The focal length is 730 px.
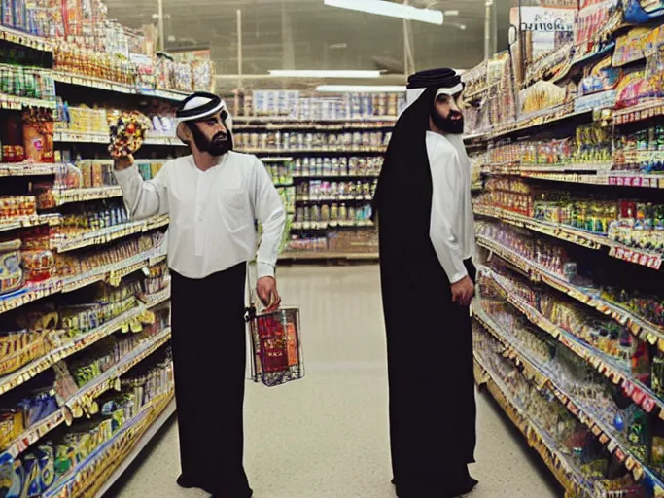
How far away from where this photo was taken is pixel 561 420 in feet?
10.9

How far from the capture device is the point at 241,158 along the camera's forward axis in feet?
10.8

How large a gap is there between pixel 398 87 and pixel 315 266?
3.11m

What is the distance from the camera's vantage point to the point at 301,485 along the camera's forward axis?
342 centimetres

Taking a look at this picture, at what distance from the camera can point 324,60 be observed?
463 inches

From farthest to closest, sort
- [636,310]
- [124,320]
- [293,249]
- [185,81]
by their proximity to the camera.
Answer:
[293,249] > [185,81] > [124,320] > [636,310]

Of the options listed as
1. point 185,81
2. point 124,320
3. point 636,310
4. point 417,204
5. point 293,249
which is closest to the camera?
point 636,310

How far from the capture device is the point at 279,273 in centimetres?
1003

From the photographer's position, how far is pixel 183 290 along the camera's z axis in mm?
3220

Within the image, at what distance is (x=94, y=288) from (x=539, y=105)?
2374 mm

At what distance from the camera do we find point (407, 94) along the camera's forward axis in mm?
3222

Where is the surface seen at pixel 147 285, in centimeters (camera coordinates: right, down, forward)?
(-106, 21, 417)

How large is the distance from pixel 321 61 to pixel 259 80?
1.09 m

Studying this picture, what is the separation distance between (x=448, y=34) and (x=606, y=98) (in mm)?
9530

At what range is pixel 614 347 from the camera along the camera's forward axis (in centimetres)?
272

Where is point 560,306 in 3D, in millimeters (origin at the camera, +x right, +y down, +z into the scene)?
(1034, 262, 3304)

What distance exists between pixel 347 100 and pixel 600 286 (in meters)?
8.02

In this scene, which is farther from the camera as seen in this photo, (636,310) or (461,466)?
(461,466)

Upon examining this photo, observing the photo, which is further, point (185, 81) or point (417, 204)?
point (185, 81)

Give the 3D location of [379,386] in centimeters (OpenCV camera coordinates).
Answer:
(32, 94, 496)

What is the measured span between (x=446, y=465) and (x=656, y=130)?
65.6 inches

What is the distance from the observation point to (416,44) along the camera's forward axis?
1168cm

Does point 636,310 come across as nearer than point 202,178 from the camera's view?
Yes
